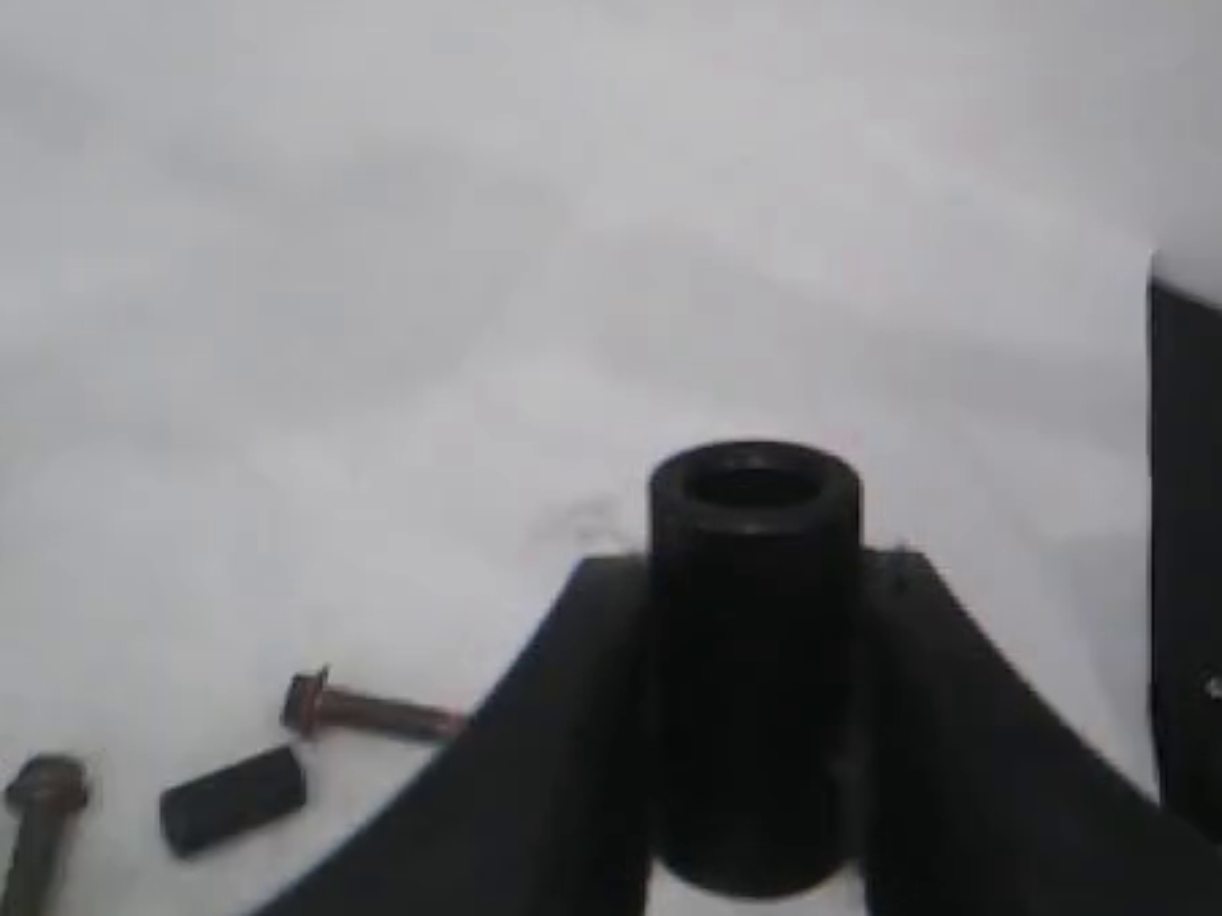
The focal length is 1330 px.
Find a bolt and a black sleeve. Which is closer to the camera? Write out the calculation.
Bolt: pixel (369, 714), depth ≈ 37.7 cm
Black sleeve: pixel (757, 703), depth ≈ 10.4 cm
Depths: 10.4 < 37.7
Answer: black sleeve
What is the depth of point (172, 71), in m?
0.56
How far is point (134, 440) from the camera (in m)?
0.43
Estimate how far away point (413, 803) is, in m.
0.08
